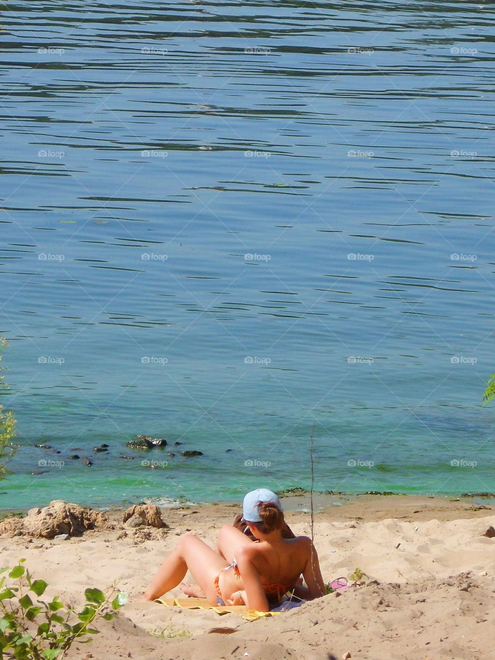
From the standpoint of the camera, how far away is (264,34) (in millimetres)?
61719

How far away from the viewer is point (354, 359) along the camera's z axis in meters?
24.9

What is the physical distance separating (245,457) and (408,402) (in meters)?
3.75

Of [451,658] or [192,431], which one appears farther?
[192,431]

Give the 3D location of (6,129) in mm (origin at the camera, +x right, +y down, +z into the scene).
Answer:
(-5677, -4728, 45500)

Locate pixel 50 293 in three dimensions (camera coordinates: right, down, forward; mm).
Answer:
(-2976, -549, 29094)

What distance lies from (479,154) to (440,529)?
99.0 ft

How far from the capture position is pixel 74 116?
4878 cm

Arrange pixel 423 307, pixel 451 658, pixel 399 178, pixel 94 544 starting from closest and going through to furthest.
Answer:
pixel 451 658, pixel 94 544, pixel 423 307, pixel 399 178

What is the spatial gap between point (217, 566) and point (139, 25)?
170 feet

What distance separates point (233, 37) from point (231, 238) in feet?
94.4

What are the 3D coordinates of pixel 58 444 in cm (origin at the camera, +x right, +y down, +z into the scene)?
(-187, 113, 1905)

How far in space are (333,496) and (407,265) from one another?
15.4m

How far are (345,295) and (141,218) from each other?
23.2ft

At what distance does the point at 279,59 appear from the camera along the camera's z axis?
5956cm

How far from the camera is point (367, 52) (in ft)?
203

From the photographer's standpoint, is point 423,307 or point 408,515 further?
point 423,307

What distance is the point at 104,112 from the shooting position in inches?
1984

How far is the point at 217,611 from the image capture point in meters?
11.2

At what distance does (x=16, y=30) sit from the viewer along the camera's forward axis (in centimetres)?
5747

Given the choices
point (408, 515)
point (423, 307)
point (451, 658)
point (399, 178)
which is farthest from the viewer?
point (399, 178)

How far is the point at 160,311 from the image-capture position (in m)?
28.0

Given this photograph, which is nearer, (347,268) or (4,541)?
(4,541)
